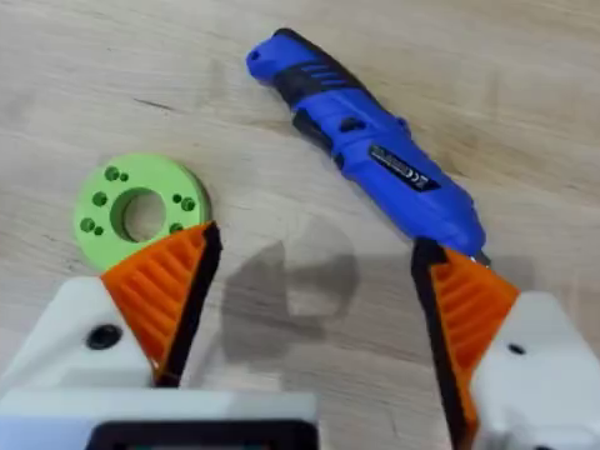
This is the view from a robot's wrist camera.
In this photo, does the screwdriver seen at <364, 131> lie less than 15cm from the point the shot was taken from? Reply YES or NO. NO.
For this photo, is the surface at <359, 136> or the surface at <484, 55> closer to the camera? Tell me briefly. The closer one is the surface at <359, 136>.
At what distance from the camera does the surface at <230, 358> appear? Tell me briefly. 31.5cm or so.
I'm wondering how far the screwdriver seen at <364, 131> is from the surface at <408, 208>. Tell me briefly. Just about 5.7cm.
How far is the surface at <485, 138> located from the surface at <598, 246>? Tell me briefly. About 11.0cm.
How far is the surface at <359, 136> located from the surface at <484, 55>? Tell me briefly. ~13.3cm
Tell me the distance between the camera and the surface at <598, 246>. Tell me briefly. It's about 32.1cm away.
